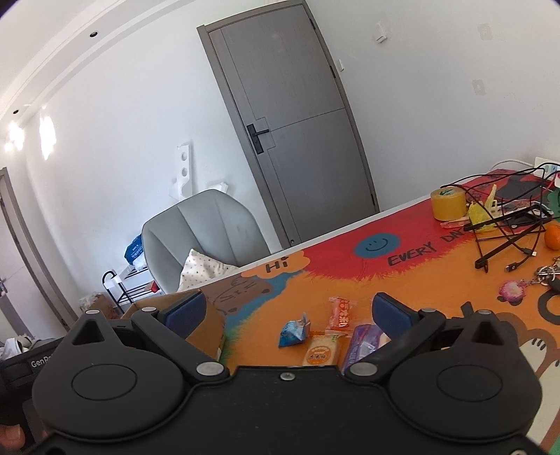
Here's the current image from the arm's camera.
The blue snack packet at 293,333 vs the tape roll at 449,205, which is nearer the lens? The blue snack packet
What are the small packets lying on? a colourful printed tabletop
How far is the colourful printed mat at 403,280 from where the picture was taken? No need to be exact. 359 mm
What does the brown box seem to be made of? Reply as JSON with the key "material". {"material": "cardboard"}
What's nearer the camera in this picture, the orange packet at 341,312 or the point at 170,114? The orange packet at 341,312
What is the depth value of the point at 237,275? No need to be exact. 567 mm
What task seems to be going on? perhaps picking up small packets
